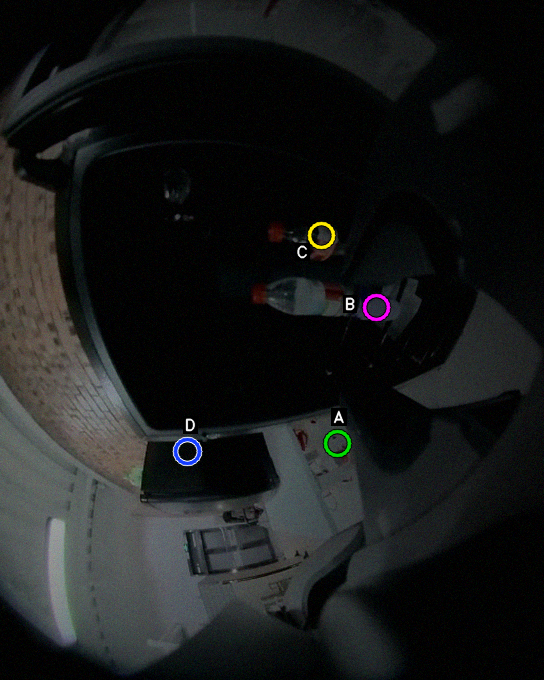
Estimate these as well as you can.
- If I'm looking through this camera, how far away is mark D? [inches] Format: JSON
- {"result_in": 19.9}
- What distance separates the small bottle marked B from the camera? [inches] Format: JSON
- {"result_in": 10.6}
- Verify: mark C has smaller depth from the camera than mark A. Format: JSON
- {"result": true}
